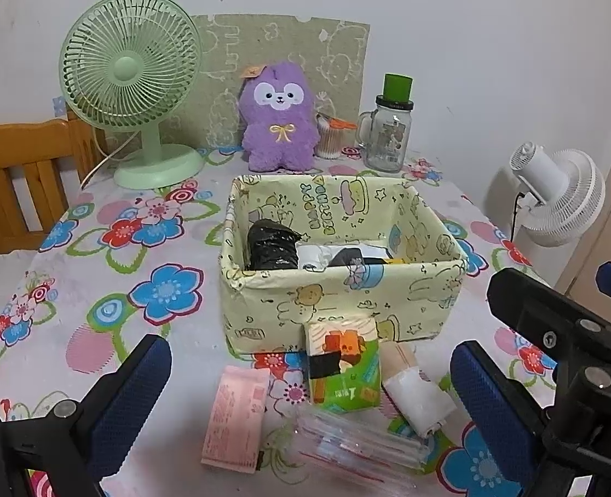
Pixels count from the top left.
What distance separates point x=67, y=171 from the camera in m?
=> Roughly 0.627 meters
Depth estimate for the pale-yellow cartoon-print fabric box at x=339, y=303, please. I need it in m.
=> Roughly 0.254 meters
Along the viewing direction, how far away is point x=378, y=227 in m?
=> Roughly 0.394 meters
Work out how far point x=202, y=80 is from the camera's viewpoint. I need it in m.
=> Roughly 0.598 meters
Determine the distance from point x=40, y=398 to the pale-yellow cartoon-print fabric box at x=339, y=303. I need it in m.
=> Roughly 0.282 meters
